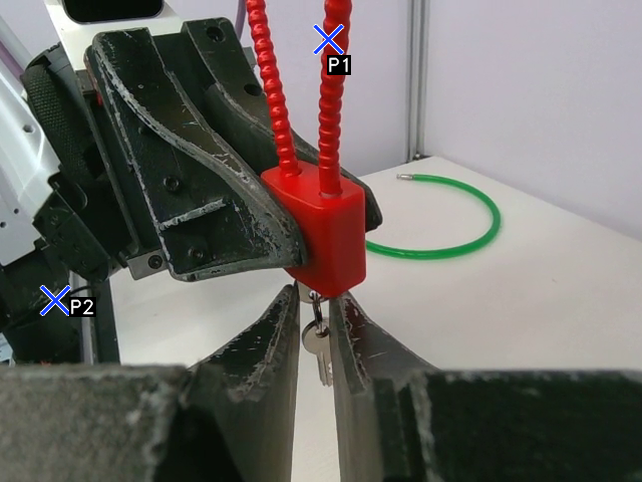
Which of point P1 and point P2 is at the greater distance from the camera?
point P2
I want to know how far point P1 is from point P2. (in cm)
50.4
